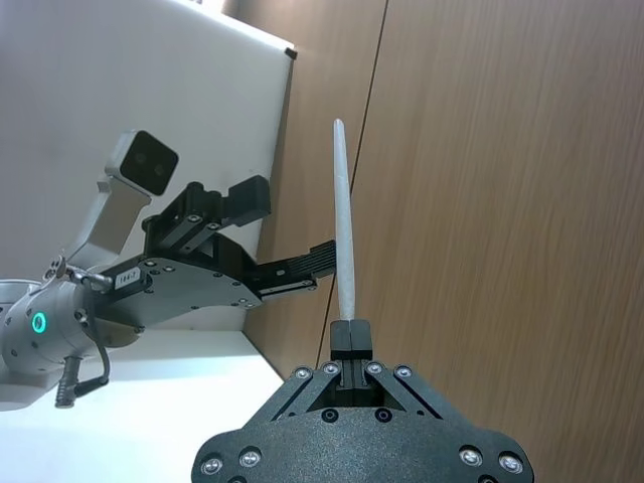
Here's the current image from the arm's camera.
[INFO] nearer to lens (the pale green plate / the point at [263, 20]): not in view
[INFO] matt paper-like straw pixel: [344, 231]
